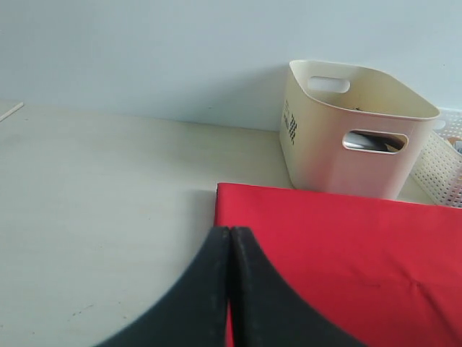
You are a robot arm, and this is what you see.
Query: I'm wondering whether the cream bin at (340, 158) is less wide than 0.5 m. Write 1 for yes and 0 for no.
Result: 1
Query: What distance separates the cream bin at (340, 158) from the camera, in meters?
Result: 0.462
